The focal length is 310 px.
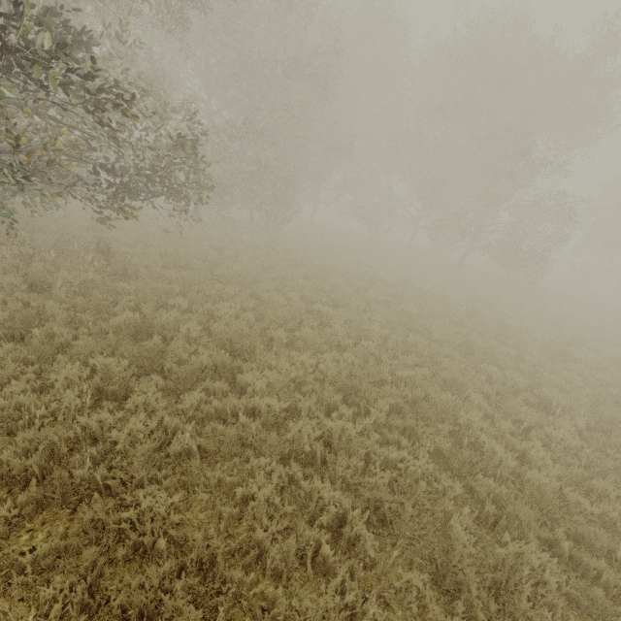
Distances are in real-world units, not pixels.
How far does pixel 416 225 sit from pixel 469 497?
2610cm

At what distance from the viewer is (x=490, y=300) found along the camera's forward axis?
51.6 feet

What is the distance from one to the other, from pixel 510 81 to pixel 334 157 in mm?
10675

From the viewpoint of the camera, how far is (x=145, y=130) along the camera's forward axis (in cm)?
866

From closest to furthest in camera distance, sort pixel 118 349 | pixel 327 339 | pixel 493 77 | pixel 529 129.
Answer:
1. pixel 118 349
2. pixel 327 339
3. pixel 493 77
4. pixel 529 129

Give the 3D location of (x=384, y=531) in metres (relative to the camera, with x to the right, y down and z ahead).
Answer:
(0.98, 2.92, 4.11)

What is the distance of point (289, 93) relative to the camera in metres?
16.9

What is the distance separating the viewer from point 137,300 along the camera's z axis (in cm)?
803

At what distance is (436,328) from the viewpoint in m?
10.7

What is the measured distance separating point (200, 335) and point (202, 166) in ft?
53.2

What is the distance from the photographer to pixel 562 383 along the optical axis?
863cm

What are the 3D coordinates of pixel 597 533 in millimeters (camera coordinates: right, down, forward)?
(4073, 3163, 4410)

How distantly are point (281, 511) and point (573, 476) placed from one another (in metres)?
4.91

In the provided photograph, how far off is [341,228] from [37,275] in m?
29.0

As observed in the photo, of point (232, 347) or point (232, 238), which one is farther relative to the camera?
point (232, 238)

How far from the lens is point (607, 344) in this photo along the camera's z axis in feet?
43.9

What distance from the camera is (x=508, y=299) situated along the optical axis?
52.5ft

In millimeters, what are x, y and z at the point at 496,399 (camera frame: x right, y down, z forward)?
(4439, 2121, 7418)

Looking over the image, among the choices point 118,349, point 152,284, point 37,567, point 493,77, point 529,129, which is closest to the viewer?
point 37,567

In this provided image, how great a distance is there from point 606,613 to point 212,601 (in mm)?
4285

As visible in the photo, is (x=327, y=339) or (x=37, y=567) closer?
(x=37, y=567)

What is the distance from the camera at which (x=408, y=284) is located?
14.9 meters

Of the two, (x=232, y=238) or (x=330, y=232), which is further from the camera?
(x=330, y=232)
